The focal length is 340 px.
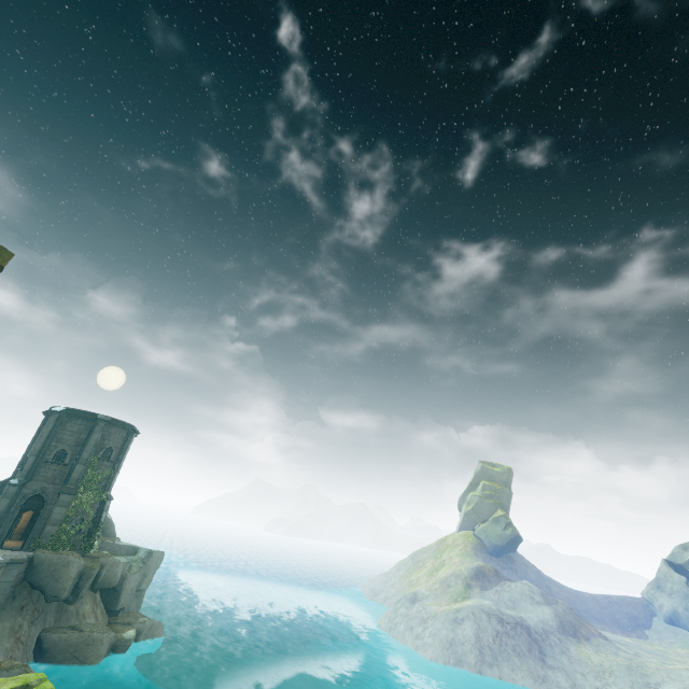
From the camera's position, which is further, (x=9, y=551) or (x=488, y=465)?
(x=488, y=465)

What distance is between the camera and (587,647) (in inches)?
1340

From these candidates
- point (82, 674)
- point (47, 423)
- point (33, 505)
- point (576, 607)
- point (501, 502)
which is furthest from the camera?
point (501, 502)

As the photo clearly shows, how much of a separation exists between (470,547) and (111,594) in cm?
5101

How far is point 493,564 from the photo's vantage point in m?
54.7

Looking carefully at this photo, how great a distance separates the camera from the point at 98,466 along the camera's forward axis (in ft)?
91.6

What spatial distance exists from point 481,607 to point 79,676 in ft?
114

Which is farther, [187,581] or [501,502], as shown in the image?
[187,581]

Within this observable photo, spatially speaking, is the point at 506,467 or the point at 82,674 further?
the point at 506,467

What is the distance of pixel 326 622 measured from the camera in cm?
5334

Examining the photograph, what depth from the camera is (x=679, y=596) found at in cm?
4578

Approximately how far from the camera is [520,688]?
29.0 m

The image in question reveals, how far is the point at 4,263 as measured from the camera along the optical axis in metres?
5.57

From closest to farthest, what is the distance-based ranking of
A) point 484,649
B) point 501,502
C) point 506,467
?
point 484,649 → point 501,502 → point 506,467

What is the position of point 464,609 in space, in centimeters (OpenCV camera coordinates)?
(1253, 2771, 3597)

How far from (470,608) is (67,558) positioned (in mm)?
36601

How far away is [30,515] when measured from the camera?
2833 cm

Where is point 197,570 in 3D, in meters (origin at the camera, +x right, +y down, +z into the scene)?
(-34.05, 52.25, 79.81)

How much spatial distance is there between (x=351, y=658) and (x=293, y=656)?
8.88m

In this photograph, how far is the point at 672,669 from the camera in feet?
97.3

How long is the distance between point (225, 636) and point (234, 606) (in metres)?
6.78

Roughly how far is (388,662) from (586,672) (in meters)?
17.8

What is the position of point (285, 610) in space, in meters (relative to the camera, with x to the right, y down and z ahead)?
(-10.21, 46.38, 59.97)
